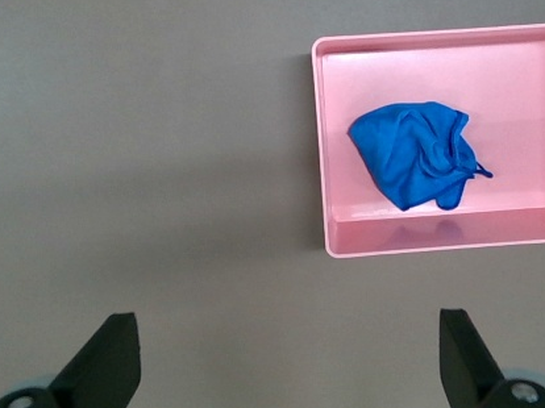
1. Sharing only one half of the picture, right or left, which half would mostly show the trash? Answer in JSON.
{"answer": "right"}
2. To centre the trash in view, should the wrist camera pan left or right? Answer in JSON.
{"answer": "right"}
